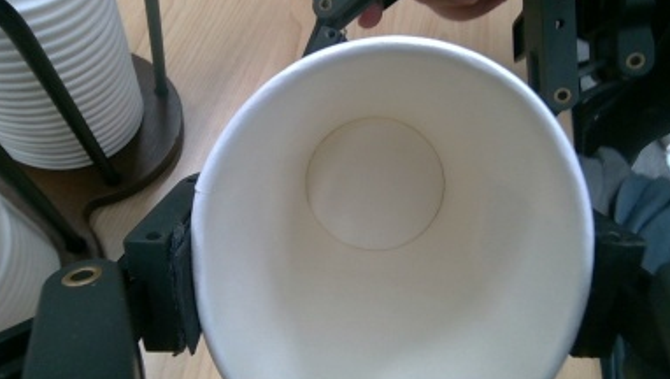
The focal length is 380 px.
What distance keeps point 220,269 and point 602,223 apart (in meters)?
0.064

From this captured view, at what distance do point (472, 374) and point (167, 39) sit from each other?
27.7cm

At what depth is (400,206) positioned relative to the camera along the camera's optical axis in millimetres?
98

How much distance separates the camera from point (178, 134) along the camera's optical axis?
0.220m

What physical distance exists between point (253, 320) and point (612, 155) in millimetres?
413

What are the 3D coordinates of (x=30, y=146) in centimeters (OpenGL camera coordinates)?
(-14.3, 2.0, -17.2)

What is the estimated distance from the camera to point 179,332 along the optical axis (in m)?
0.061

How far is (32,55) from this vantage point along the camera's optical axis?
0.116 meters

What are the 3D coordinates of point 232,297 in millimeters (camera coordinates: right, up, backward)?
(-18, -19, -67)

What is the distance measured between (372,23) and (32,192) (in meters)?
0.142

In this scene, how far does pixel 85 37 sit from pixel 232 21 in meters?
0.158

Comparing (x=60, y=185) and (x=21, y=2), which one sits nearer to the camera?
(x=21, y=2)

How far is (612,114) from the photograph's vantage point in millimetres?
401

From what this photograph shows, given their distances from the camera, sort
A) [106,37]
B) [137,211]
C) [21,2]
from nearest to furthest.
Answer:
[21,2]
[106,37]
[137,211]

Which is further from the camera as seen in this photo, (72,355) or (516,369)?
(516,369)

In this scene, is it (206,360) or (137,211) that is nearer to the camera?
(206,360)

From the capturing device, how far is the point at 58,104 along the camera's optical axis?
0.446 feet

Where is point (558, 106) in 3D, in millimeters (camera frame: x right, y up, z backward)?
(75, 28, -129)

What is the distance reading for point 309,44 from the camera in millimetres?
145

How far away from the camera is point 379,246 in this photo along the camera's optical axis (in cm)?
10.3

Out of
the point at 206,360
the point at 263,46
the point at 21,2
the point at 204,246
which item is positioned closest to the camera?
the point at 204,246

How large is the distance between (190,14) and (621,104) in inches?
16.53

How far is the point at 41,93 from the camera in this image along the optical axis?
14.7cm
